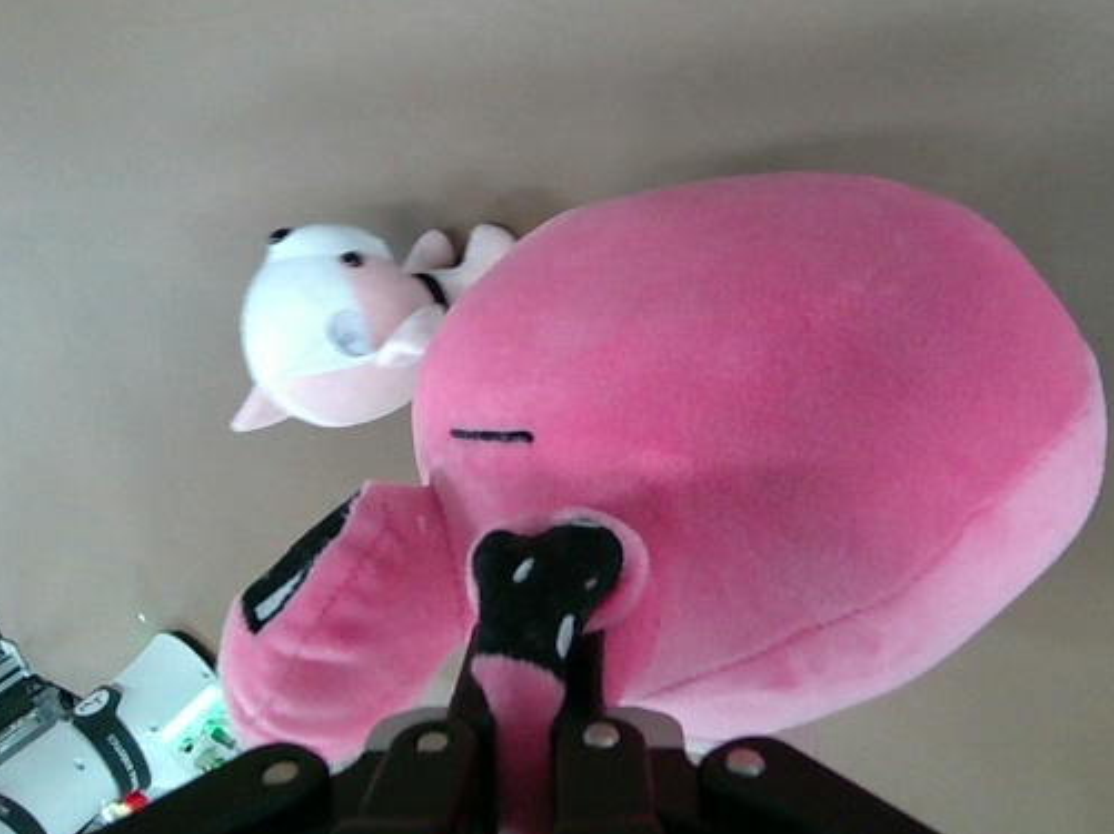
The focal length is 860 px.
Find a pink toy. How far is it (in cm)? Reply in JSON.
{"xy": [819, 401], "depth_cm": 16.9}
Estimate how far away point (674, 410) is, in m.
0.169
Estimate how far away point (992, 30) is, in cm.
36.7
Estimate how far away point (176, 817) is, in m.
0.100
